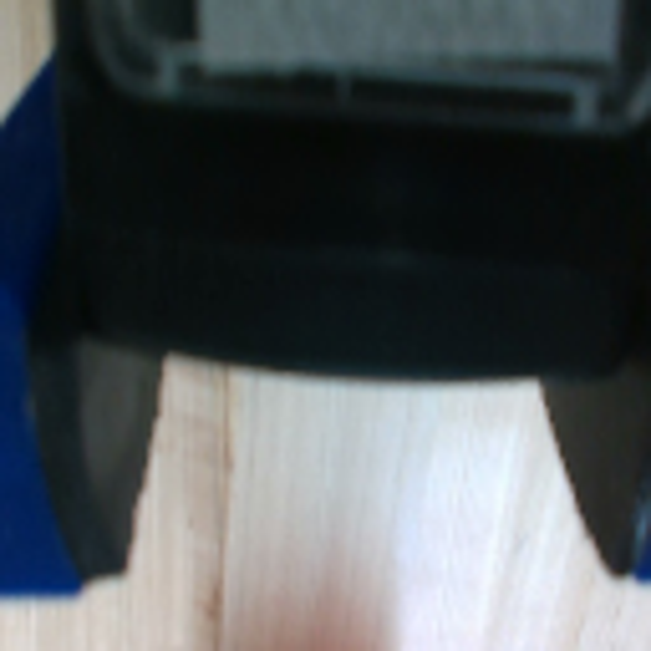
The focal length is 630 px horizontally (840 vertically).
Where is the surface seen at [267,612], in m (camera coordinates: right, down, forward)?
(-0.023, 0.086, 0.250)

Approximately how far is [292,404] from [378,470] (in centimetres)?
3.7

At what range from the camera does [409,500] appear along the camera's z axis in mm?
232

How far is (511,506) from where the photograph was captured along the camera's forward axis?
23.3 cm

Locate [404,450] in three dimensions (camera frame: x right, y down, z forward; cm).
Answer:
(2.8, 3.4, 22.8)

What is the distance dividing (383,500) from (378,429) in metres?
0.021

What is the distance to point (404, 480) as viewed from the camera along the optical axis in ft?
0.752

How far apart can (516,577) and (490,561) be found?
11 mm

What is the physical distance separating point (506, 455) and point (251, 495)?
0.094 meters

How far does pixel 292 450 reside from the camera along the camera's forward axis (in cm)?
23.1

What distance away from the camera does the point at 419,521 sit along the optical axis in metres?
0.234

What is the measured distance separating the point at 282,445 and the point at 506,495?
0.273 feet

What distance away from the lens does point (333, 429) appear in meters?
0.229

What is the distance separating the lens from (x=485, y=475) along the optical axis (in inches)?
8.97

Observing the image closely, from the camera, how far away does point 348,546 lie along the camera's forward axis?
23.8 cm

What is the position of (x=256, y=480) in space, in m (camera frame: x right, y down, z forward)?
(-0.026, 0.043, 0.233)

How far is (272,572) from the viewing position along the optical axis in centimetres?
24.5
